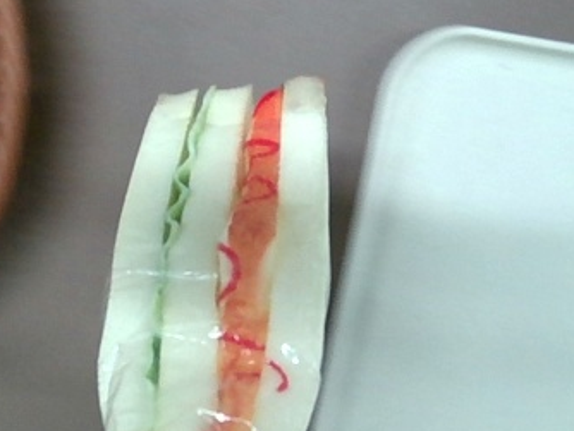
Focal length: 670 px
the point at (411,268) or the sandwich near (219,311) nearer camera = sandwich near (219,311)
